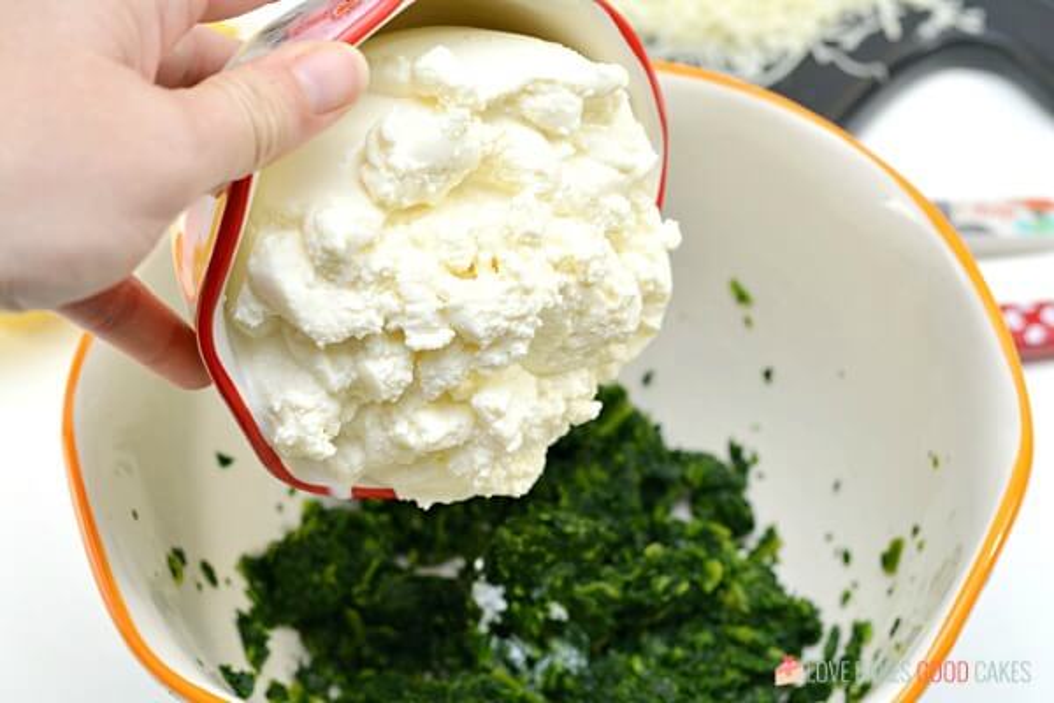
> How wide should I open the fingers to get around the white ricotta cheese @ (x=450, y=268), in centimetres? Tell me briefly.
Something like 12.0 centimetres.
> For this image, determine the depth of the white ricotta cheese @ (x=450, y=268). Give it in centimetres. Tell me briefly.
Somewhere near 42.3 centimetres.
